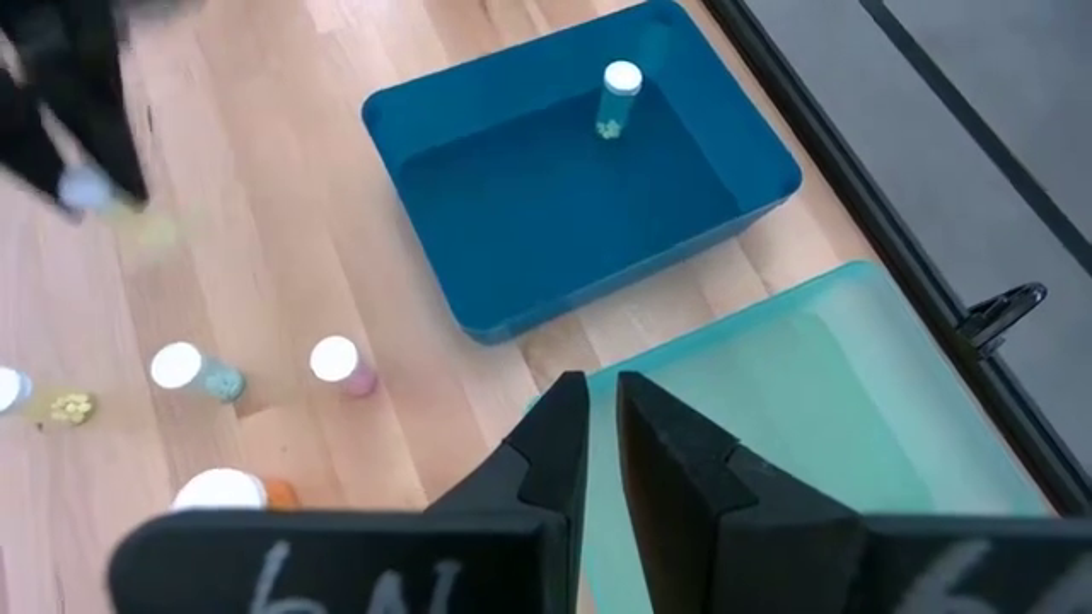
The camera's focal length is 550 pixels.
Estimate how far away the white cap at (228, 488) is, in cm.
27.2
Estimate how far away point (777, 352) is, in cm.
39.3
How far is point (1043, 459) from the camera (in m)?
0.365
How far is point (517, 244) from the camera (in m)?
0.411
